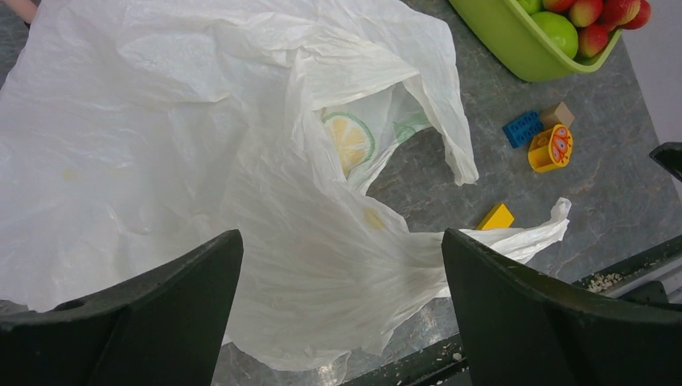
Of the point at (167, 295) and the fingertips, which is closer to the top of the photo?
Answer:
the fingertips
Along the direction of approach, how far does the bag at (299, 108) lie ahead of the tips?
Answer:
~3.1 inches
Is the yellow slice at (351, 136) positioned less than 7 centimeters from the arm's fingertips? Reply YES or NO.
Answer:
NO
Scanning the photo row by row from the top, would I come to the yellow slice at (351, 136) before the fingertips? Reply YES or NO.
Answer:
YES
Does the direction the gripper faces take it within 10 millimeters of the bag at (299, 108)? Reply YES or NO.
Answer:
NO
